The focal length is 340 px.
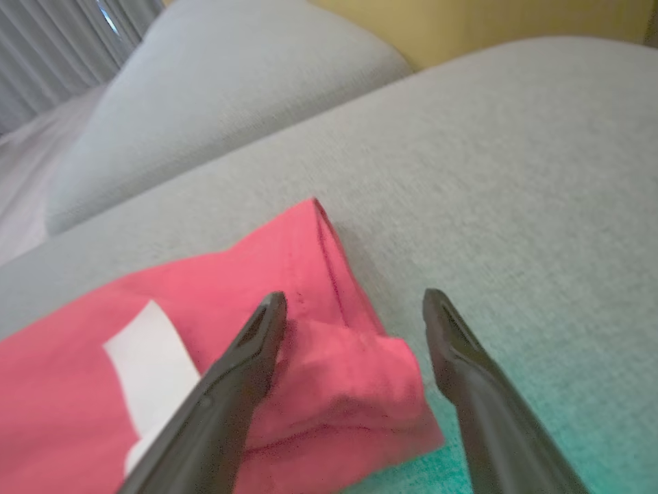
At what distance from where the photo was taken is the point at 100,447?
10.6 centimetres

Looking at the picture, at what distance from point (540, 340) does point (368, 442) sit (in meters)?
0.065

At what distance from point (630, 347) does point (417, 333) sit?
66mm

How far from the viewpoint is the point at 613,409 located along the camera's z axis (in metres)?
0.085

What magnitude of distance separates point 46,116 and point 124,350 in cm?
369.9

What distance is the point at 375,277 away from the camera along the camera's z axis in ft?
0.463

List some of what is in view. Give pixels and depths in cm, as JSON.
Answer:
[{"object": "garment", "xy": [266, 274], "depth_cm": 12.9}]

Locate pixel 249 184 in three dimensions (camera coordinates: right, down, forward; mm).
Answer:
(-54, -42, 235)

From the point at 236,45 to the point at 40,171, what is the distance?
1831 mm

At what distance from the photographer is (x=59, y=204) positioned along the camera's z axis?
1.481ft

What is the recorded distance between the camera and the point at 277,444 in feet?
0.313

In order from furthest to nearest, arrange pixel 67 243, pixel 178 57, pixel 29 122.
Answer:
1. pixel 29 122
2. pixel 178 57
3. pixel 67 243

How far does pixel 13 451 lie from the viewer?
0.368 feet

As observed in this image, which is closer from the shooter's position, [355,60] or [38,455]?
[38,455]

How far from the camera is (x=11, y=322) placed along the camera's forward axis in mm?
205

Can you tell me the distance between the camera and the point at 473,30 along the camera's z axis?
0.400 metres

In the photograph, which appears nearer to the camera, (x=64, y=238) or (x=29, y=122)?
(x=64, y=238)

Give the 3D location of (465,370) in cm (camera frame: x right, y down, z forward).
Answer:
(3.1, 2.8, 7.3)
